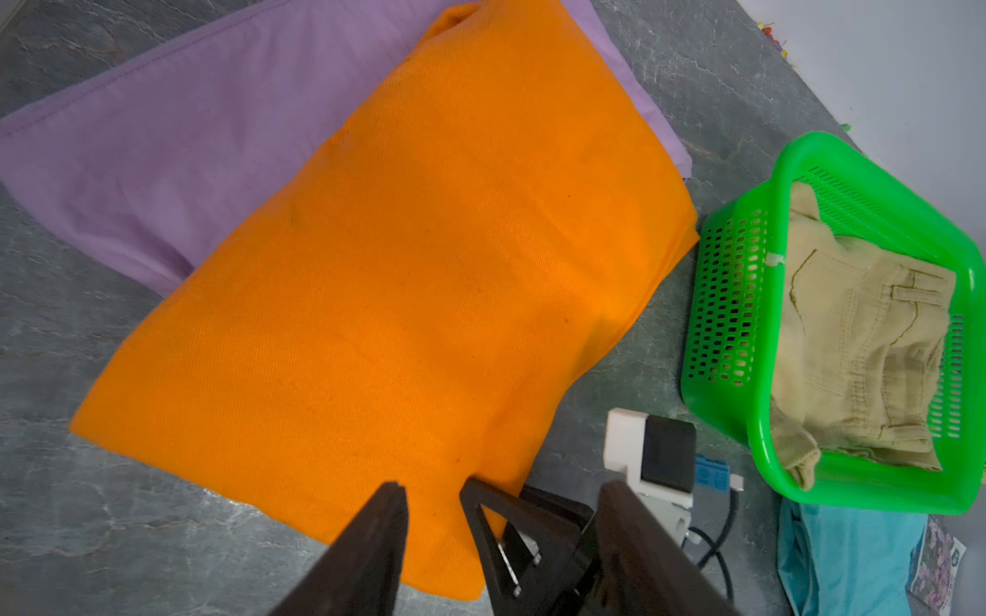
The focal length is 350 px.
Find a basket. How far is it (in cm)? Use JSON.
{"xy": [871, 208], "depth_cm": 32.0}
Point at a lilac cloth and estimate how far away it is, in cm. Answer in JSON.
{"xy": [145, 159], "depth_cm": 19.3}
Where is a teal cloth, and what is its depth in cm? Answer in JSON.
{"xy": [844, 550], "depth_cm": 36.7}
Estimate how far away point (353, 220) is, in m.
0.193
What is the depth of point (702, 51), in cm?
36.6
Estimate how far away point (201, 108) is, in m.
0.203
